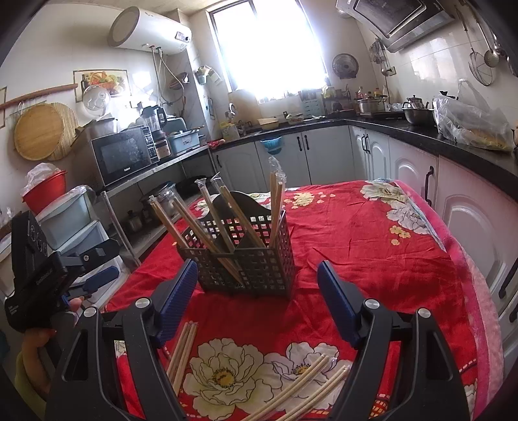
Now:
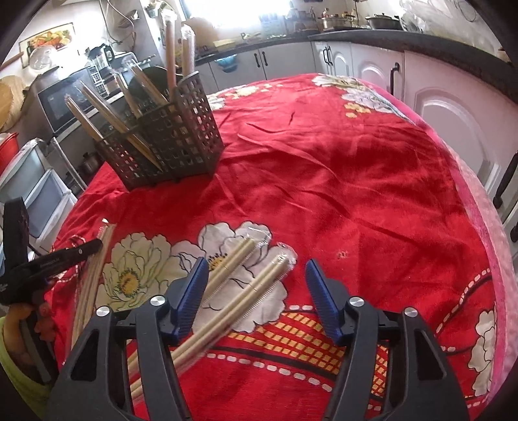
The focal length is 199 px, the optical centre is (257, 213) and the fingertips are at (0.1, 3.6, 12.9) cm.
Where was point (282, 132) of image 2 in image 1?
[344, 266]
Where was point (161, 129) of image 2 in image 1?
[254, 262]
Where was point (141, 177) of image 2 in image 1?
[221, 285]
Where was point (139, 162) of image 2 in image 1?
[224, 276]
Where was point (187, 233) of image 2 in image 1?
[276, 347]
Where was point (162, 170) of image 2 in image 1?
[244, 287]
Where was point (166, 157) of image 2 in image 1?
[252, 280]
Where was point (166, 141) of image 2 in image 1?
[256, 271]
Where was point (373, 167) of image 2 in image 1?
[408, 299]
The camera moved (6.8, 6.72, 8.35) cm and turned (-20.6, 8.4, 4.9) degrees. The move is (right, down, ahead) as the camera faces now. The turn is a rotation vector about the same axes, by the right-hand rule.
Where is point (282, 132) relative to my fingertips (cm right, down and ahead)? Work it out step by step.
Match in image 1: (344, 266)
Lens distortion: too large to triangulate
Estimated depth ≈ 24.0 cm
Right of the camera ≈ 3.2 cm
Down from the camera ≈ -10.3 cm
From the fingertips = (right, down, depth) - fingertips = (3.2, -10.3, 24.0) - (0.1, 3.6, 12.9) = (3.1, -13.9, 11.1) cm
Between the fingers? no
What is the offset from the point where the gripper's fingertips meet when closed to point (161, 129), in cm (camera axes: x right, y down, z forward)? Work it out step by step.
Match in image 1: (254, 262)
Lens distortion: too large to triangulate
Estimated depth ≈ 19.5 cm
Right of the camera ≈ -11.1 cm
Down from the camera ≈ -9.7 cm
From the fingertips = (right, down, depth) - fingertips = (-11.1, -9.7, 19.5) - (0.1, 3.6, 12.9) = (-11.2, -13.3, 6.6) cm
Between the fingers? no
